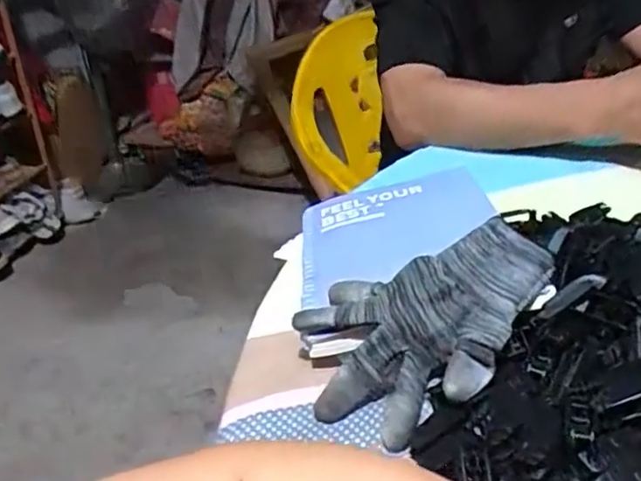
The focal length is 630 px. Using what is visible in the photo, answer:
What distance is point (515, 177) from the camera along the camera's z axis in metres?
0.715

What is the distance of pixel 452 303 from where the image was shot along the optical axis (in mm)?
422

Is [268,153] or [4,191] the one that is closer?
[4,191]

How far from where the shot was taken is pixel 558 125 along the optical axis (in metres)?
0.780

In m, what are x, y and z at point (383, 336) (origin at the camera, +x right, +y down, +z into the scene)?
(0.041, 0.063, 0.415)

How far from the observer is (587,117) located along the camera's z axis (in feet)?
2.465

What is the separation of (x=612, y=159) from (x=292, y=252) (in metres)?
0.380

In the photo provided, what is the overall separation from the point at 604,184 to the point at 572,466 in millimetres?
418

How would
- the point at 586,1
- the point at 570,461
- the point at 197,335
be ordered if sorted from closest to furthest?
1. the point at 570,461
2. the point at 586,1
3. the point at 197,335

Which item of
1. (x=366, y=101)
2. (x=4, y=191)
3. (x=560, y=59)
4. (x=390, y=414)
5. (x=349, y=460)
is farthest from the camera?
(x=4, y=191)

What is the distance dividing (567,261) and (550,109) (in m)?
0.361

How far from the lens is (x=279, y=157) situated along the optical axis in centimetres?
290.4

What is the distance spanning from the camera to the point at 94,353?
2.060 metres

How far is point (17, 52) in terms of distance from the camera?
243.7 centimetres

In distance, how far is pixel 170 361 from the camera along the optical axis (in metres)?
2.015

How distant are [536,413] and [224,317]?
173.9 centimetres

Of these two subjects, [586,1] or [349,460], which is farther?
[586,1]

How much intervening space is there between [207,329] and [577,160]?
4.918 ft

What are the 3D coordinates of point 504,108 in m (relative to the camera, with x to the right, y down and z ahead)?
(0.240, -0.172, 0.827)

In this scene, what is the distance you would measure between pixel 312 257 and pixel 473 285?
0.284 meters

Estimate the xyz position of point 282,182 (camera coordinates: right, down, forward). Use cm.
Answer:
(-17.8, -26.8, 291.8)

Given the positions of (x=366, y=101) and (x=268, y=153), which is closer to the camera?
(x=366, y=101)

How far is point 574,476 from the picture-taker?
0.331 metres
